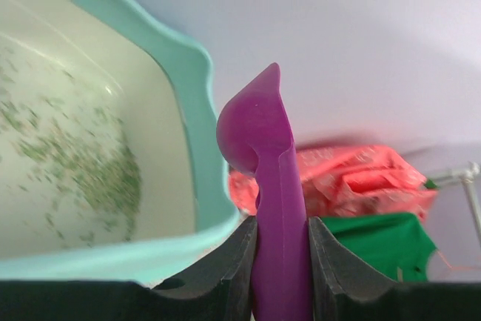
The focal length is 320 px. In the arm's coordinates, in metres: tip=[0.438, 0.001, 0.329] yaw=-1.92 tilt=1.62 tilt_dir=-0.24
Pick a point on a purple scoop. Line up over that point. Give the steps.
Purple scoop: at (255, 137)
Spot straight below the gripper: left of the image
Gap right in the image ~ -0.019 m (measured parallel to the ground, though from here the point appears right of the landing spot)
Gap up in the image ~ 0.049 m
Image right, in the arm's axes = (cos(yaw), sin(yaw)) = (cos(-1.92), sin(-1.92)) = (-0.342, -0.940)
Image up, in the arm's axes = (-sin(yaw), cos(yaw)) = (0.940, -0.342)
Move = gap right * image right + gap up * image up = -0.019 * (-0.342, -0.940) + 0.049 * (0.940, -0.342) = (0.053, 0.001) m
Goal = tip + move = (0.438, 0.001) + (0.053, 0.001) = (0.491, 0.002) m
Length of the move = sqrt(0.053**2 + 0.001**2) = 0.053 m
Lined up already (within 0.02 m)? 0.053 >= 0.02, so no
